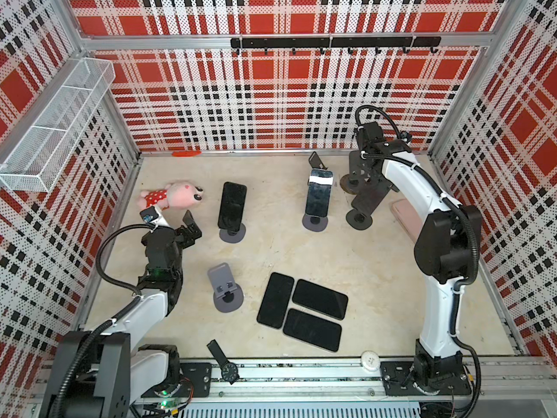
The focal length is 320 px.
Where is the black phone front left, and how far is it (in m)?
(278, 290), 0.883 m
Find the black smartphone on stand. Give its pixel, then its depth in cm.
(323, 333), 81.9 cm
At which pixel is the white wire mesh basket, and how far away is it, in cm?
(35, 163), 69.3 cm
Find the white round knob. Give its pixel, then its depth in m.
(370, 361), 0.766 m
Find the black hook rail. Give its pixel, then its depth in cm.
(349, 42), 88.7 cm
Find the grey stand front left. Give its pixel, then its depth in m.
(228, 297), 0.874 m
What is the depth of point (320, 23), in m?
0.893
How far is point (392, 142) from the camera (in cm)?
71.6
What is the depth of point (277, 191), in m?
1.118
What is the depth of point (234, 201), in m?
0.929
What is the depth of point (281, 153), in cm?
129.9
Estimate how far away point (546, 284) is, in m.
0.776
